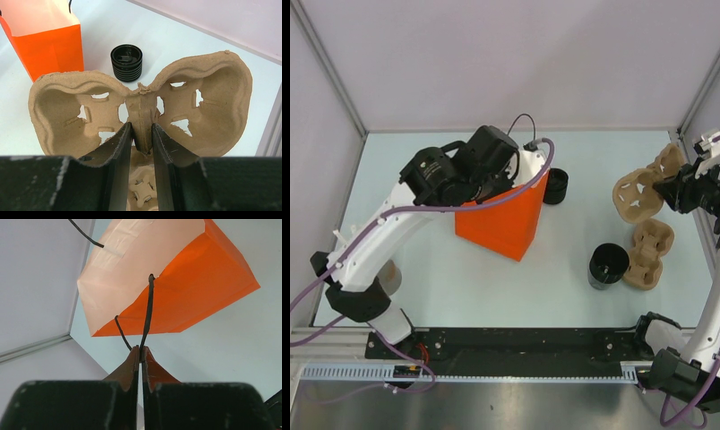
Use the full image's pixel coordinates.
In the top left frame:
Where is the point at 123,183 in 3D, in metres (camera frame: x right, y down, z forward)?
(-0.010, 0.039, 0.086)

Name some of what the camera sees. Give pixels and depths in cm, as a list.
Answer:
- cardboard cup tray [212, 101]: 17.8 cm
- coffee cup [126, 62]: 49.3 cm

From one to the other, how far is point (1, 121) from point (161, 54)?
1.791ft

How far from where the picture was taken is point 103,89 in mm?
153

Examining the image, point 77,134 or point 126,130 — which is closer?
point 126,130

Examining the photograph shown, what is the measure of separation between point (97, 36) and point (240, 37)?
502 mm

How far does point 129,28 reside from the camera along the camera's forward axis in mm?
639

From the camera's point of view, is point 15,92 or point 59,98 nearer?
point 59,98

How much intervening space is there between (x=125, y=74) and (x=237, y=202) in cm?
49.0

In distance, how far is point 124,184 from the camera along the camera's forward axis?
93 millimetres

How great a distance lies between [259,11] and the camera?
49.5cm

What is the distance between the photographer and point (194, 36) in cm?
61.4

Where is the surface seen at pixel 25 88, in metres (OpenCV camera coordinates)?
(-0.384, -0.058, 0.557)

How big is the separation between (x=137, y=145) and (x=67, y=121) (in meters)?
0.082

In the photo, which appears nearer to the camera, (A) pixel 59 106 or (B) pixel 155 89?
(B) pixel 155 89

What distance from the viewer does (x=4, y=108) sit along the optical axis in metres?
0.533

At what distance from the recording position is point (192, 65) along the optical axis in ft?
0.440

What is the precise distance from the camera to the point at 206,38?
0.610m
